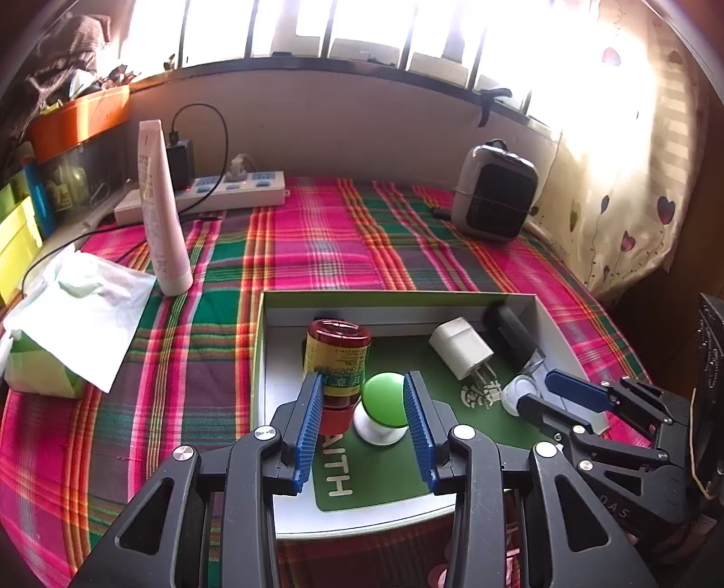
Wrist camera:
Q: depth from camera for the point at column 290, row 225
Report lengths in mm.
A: It's about 310 mm away.
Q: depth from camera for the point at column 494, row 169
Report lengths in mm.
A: It's about 303 mm away.
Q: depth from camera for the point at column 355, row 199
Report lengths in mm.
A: It's about 394 mm away.
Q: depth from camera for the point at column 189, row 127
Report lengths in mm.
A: It's about 361 mm away.
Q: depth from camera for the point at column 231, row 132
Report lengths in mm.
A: It's about 392 mm away.
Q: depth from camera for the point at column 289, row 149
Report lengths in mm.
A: It's about 435 mm away.
